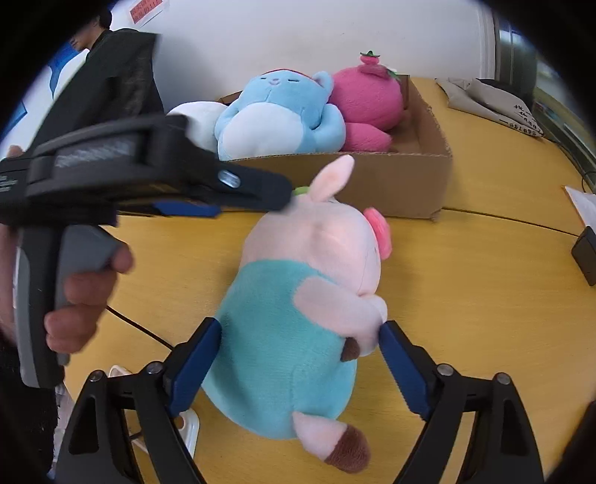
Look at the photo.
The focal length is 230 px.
[request] Is the surface at (182, 334) at a shallower depth than the surface at (380, 431)?
[reply] No
[request] is the surface at (344, 358) nearer to camera compared to the surface at (376, 199)
[reply] Yes
[request] i need the depth for the surface at (119, 370)
(Unit: centimetres)
[reply] 18.2
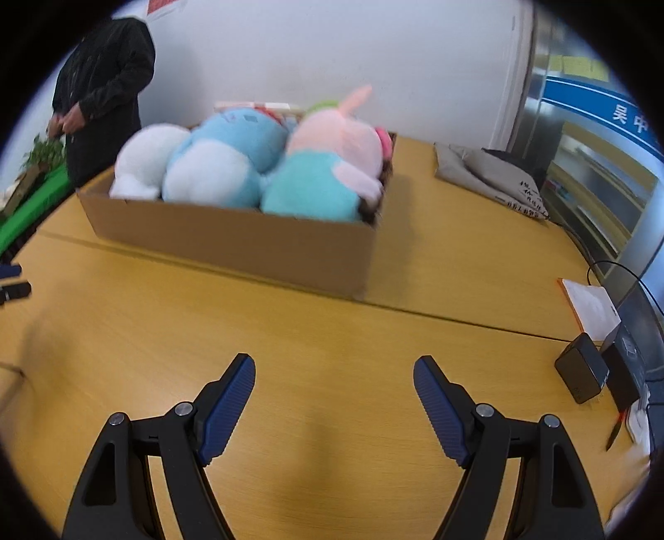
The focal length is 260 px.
[request] Is the surface at (549, 269) at a shallower depth than the box at (233, 237)?
[reply] No
[request] is the surface at (381, 229) nearer to camera compared to the surface at (276, 343)
[reply] No
[request] i need the depth for the surface at (541, 300)
(Unit: centimetres)
[reply] 26.2
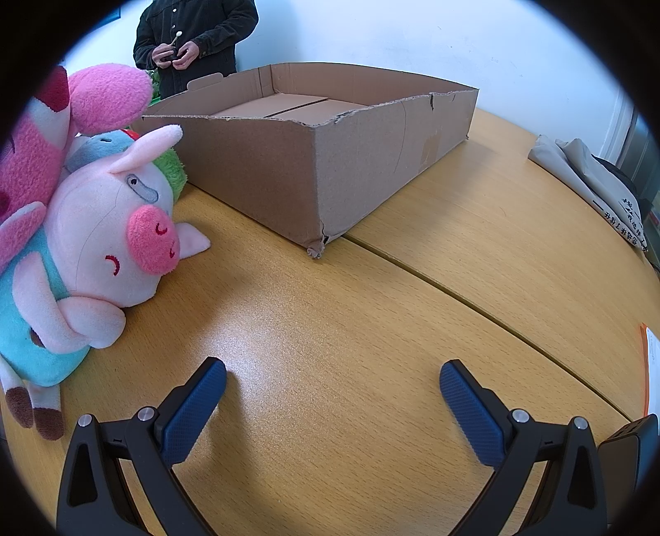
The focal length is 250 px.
[request] Is the cardboard box at (330, 165) at a shallower depth than the surface at (237, 303)?
[reply] Yes
[request] is the surface at (276, 358) nearer to camera compared to the surface at (243, 424)
[reply] No
[request] i need the depth for the surface at (478, 167)
(Unit: centimetres)
[reply] 25.1
